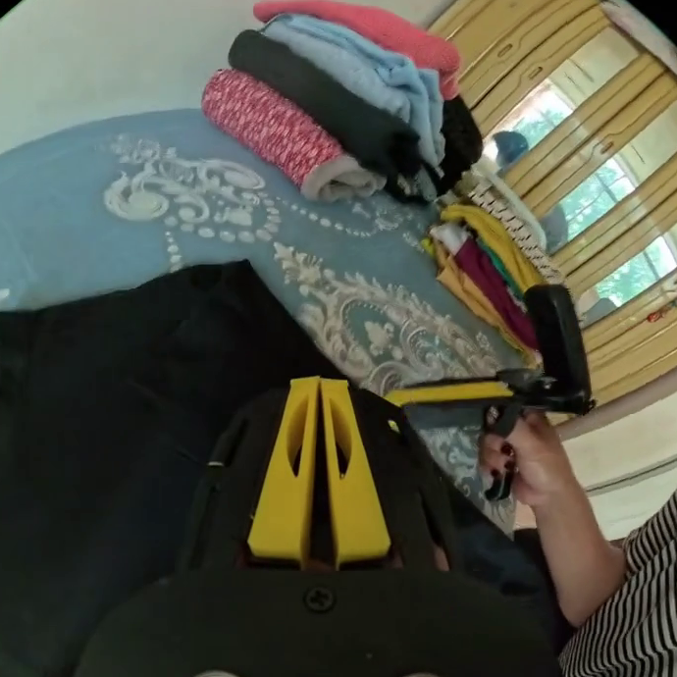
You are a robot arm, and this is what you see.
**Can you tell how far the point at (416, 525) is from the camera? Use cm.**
Approx. 5.9 cm.

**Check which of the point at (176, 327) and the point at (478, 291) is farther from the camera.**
The point at (478, 291).

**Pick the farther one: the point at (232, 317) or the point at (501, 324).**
The point at (501, 324).

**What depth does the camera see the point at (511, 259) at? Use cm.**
Approx. 50.1 cm.

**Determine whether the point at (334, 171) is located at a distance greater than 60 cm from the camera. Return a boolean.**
False

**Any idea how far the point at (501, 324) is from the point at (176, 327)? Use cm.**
Approx. 60.1 cm.

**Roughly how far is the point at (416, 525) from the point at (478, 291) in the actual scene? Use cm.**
Approx. 57.1 cm.

